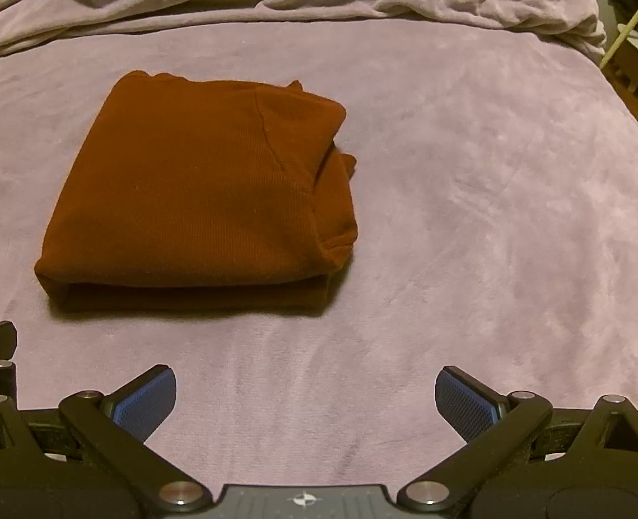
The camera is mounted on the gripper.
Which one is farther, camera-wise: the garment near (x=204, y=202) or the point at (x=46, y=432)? garment near (x=204, y=202)
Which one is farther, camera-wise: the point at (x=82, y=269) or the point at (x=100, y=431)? point at (x=82, y=269)
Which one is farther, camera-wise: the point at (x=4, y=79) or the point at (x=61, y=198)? point at (x=4, y=79)
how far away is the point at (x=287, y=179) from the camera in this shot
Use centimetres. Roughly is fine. 28
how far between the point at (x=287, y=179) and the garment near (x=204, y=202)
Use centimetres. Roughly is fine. 6
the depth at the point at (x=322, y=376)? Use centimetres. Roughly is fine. 26
